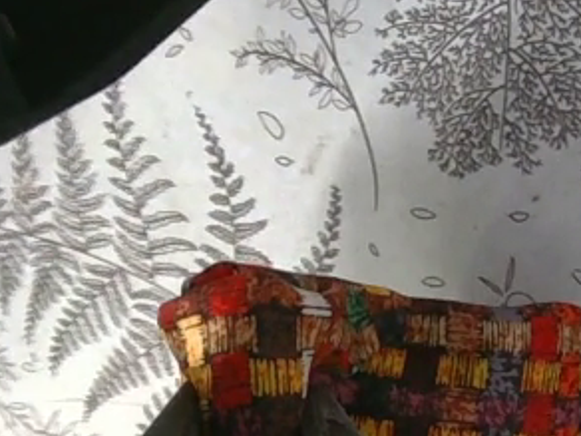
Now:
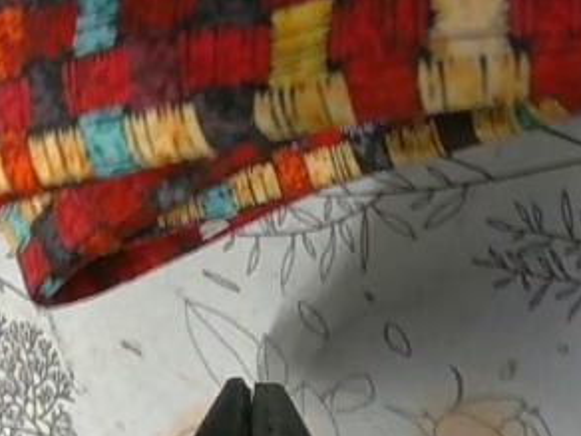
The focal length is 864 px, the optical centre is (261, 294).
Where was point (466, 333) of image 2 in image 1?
out of view
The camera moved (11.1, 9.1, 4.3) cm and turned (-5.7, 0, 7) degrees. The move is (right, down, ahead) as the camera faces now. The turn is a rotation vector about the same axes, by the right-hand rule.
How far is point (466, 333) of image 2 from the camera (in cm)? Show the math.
In image 1: out of view, so can't triangulate
Depth ≈ 13.6 cm
